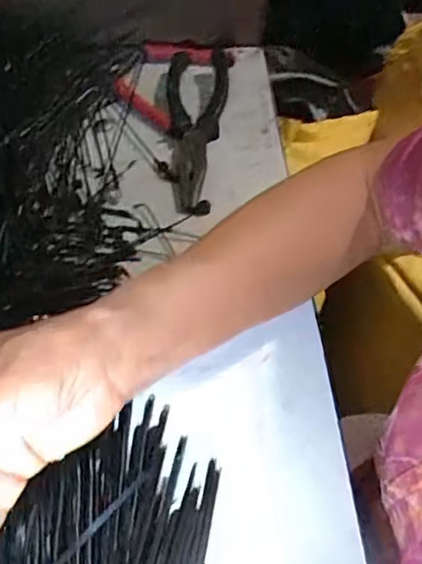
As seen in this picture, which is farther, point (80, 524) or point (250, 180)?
point (250, 180)

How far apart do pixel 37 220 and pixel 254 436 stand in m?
0.217

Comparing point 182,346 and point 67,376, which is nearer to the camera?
point 67,376

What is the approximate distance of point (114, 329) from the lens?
10.11 inches

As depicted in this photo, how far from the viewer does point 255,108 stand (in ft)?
1.630

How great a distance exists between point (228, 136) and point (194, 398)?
22.8cm

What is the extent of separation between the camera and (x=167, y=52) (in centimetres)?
53.9

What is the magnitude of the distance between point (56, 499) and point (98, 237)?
181mm

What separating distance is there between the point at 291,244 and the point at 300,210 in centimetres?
2.2

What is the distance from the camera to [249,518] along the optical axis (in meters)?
0.306

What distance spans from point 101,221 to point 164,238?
49 mm

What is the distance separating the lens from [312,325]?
0.358m

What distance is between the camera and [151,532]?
0.300 meters

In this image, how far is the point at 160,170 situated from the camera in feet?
1.479

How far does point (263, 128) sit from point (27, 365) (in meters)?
0.320

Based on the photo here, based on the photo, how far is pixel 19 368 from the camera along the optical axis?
9.12 inches

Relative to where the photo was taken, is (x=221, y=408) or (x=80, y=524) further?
(x=221, y=408)

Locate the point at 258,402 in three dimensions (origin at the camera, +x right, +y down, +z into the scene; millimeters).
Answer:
(27, 70, 341)

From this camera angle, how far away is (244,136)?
1.555ft

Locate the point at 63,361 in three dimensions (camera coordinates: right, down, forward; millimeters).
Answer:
(-61, 32, 238)

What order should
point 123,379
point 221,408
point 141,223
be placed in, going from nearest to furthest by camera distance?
point 123,379 < point 221,408 < point 141,223

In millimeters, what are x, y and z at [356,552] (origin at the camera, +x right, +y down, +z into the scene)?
(71, 132, 293)

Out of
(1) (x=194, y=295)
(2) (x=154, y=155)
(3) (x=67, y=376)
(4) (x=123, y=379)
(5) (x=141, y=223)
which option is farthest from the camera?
(2) (x=154, y=155)
